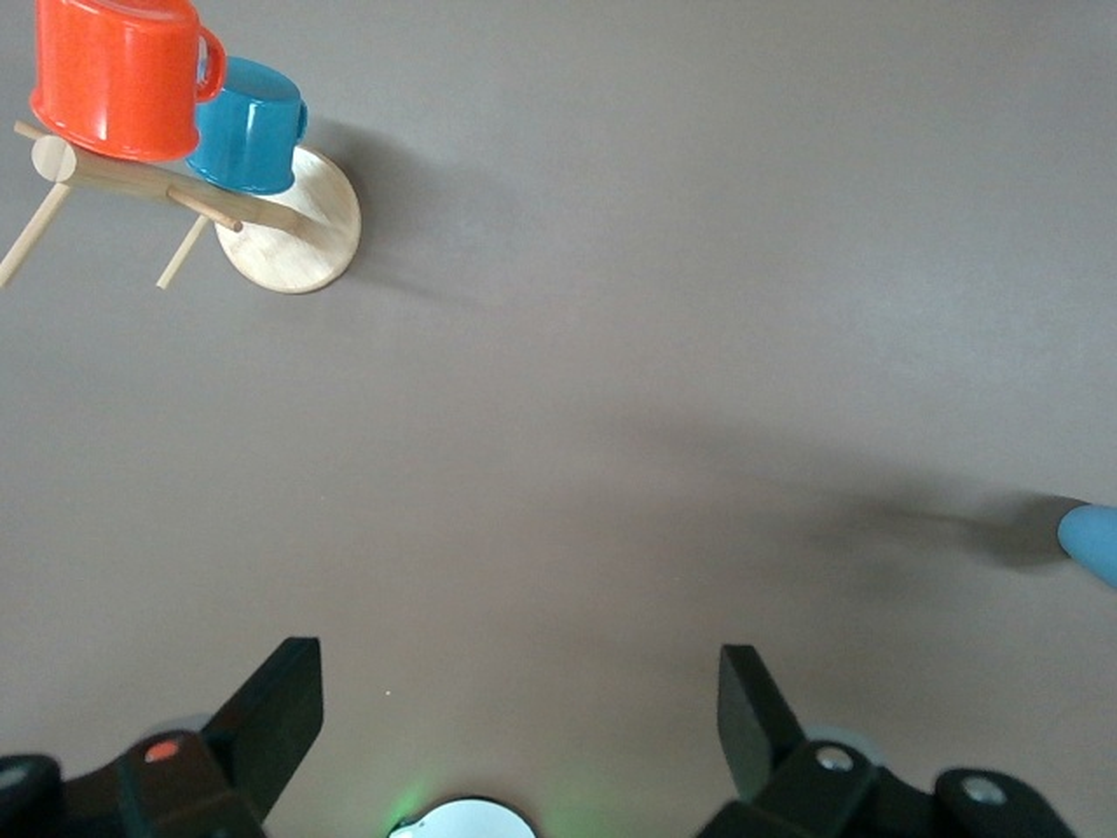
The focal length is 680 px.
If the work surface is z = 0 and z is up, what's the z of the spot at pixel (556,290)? about 0.0 cm
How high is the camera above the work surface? about 64.1 cm
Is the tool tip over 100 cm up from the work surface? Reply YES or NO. NO
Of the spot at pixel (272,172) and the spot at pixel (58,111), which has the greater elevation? the spot at pixel (58,111)
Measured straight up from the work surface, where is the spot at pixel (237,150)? about 15.1 cm
